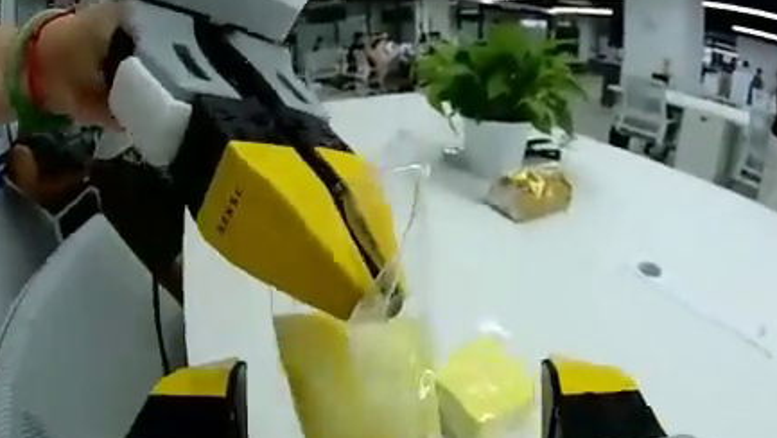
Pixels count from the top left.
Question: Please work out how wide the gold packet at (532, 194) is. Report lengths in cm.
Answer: Maybe 8.8 cm.

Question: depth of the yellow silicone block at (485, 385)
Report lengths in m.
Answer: 0.278 m or so.

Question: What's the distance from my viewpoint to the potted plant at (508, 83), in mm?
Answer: 708 mm or so.

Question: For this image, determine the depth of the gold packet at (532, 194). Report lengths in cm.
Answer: The depth is 61.8 cm.

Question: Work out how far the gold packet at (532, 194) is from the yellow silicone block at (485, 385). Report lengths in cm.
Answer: It's about 40.8 cm.

